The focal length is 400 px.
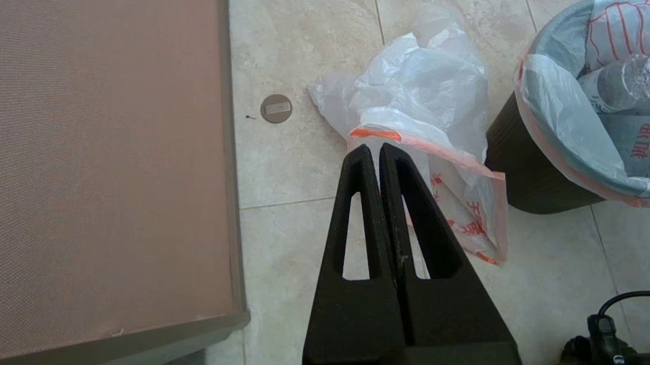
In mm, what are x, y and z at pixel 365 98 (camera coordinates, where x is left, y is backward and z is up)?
(-47, -459, 96)

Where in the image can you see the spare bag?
(423, 103)

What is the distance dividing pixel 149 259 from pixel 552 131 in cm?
44.1

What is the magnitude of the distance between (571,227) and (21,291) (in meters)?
0.731

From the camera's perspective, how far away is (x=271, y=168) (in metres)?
0.695

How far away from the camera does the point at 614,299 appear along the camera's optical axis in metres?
0.617

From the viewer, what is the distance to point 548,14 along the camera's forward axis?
78.3 cm

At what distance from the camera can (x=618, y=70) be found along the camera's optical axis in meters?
0.469

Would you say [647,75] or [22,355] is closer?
[22,355]

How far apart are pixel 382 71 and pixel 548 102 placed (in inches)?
7.37

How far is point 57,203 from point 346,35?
61.6 cm

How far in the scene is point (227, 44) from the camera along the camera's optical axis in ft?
2.439

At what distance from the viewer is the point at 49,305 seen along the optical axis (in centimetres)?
28.9

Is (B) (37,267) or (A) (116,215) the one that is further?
(A) (116,215)

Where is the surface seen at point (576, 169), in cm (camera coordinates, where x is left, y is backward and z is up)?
(-27.2, -42.3, 1.4)

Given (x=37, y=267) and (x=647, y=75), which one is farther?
(x=647, y=75)

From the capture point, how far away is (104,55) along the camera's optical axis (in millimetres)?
378

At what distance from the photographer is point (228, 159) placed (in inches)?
25.61
